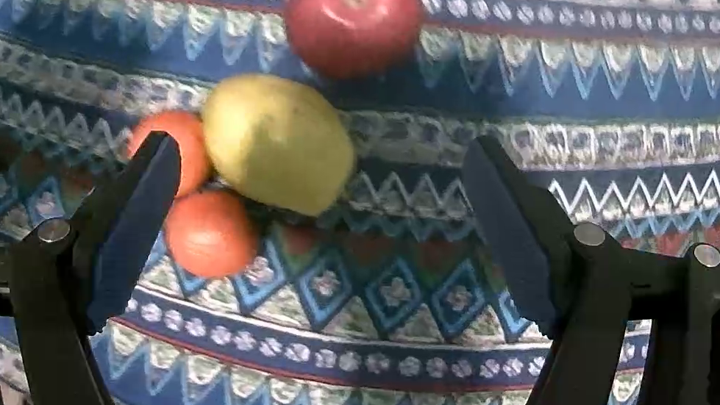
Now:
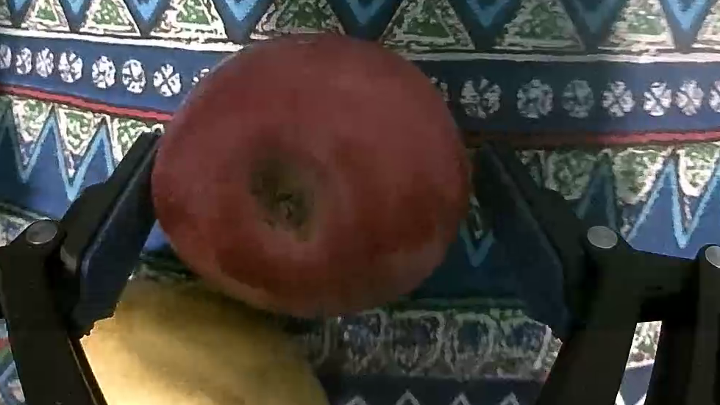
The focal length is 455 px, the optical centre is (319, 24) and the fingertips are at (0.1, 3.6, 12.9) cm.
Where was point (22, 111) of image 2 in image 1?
[160, 8]
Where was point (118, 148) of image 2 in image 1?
[232, 27]
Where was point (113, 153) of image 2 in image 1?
[229, 30]
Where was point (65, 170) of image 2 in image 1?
[190, 42]
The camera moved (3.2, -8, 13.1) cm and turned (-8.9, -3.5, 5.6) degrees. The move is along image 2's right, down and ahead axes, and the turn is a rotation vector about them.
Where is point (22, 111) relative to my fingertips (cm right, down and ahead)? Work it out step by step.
Same point in image 1: (160, 8)
Lens distortion: too large to triangulate
Estimated depth ≈ 15.3 cm
Right of the camera ≈ -12.0 cm
Down from the camera ≈ 3.5 cm
From the fingertips = (right, down, depth) - fingertips = (-12.0, 3.5, 15.3) - (0.1, 3.6, 12.9) = (-12.1, -0.1, 2.4) cm
Would closing now pinch that exact spot? no
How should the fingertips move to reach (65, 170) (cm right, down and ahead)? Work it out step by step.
Same point in image 1: (190, 42)
Lens distortion: too large to triangulate
Estimated depth ≈ 14.6 cm
Right of the camera ≈ -9.6 cm
Down from the camera ≈ 5.5 cm
From the fingertips = (right, down, depth) - fingertips = (-9.6, 5.5, 14.6) - (0.1, 3.6, 12.9) = (-9.7, 1.9, 1.7) cm
Would closing now pinch that exact spot? no
